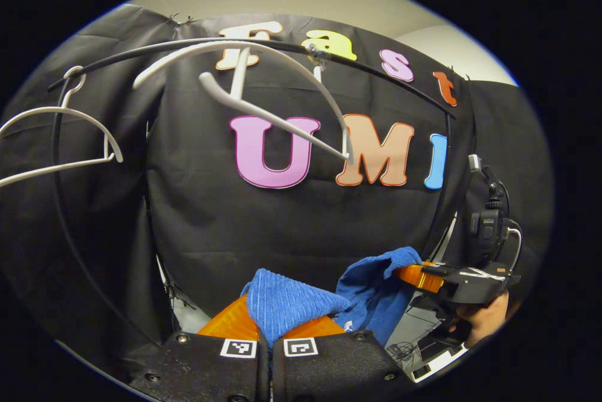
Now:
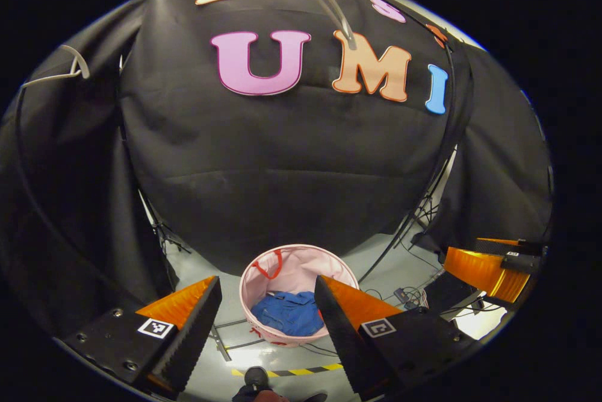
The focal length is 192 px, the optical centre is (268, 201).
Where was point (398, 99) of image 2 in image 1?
[398, 184]
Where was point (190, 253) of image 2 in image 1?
[194, 309]
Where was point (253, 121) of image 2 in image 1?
[264, 212]
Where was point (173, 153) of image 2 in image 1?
[192, 231]
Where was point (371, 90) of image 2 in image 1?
[372, 179]
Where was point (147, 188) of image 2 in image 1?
[166, 257]
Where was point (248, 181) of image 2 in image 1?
[256, 262]
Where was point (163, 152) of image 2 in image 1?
[183, 228]
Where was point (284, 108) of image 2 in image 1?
[292, 200]
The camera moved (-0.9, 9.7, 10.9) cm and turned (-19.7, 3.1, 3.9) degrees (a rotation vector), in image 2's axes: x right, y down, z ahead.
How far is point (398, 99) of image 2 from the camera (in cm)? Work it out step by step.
Same point in image 1: (398, 184)
Lens distortion: too large to triangulate
Estimated depth ≈ 50.6 cm
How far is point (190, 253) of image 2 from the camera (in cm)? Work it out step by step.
Same point in image 1: (194, 309)
Lens distortion: too large to triangulate
Estimated depth ≈ 118.4 cm
